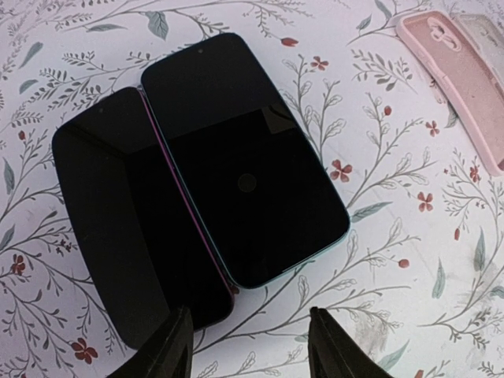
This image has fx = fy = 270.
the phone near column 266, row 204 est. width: 71 millimeters.
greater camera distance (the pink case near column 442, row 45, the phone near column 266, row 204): The pink case.
